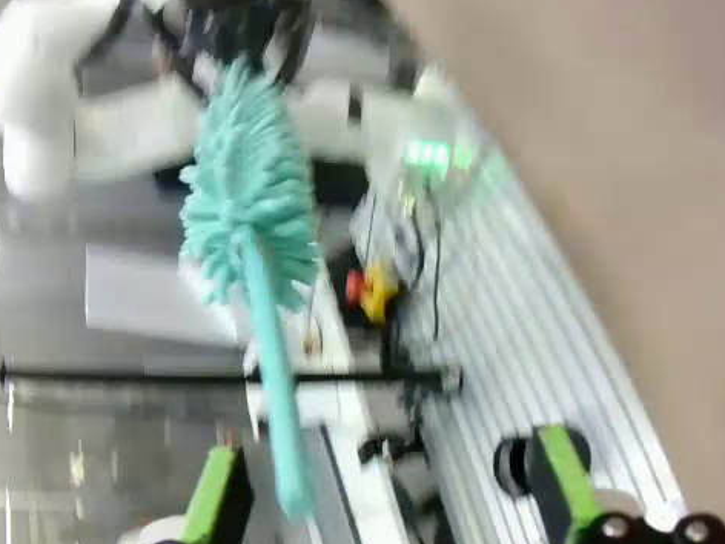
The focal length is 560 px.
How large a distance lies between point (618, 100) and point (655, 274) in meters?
0.158

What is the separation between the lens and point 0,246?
3.095 metres

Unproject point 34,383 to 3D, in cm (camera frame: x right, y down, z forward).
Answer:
(-34.0, 11.5, 50.4)

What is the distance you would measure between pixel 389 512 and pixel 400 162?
1.818ft

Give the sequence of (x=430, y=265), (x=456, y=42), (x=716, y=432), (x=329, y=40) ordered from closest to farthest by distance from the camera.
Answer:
(x=716, y=432) < (x=456, y=42) < (x=430, y=265) < (x=329, y=40)

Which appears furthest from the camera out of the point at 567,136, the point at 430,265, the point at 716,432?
the point at 430,265

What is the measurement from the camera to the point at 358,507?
91.2 centimetres

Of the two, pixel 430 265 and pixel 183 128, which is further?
pixel 430 265

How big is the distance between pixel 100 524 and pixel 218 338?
7.261ft

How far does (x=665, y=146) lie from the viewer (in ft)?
1.335

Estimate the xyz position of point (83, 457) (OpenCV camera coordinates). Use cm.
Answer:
(-145.0, 97.0, 256.4)

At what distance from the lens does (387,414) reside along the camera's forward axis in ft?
3.077

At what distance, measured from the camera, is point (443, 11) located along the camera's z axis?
2.354ft

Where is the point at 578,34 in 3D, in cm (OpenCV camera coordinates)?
(21.7, -23.5, 49.5)

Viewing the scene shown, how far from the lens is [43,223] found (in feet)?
11.122

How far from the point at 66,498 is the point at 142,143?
7.954 ft

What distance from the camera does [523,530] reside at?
0.634m

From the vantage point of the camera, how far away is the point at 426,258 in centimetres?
95.3

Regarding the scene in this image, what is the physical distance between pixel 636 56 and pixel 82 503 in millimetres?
2908

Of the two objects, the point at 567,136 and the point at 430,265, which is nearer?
the point at 567,136

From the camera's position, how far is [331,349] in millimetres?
1042

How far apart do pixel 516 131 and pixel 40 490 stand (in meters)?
2.814

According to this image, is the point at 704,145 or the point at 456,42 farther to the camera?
the point at 456,42
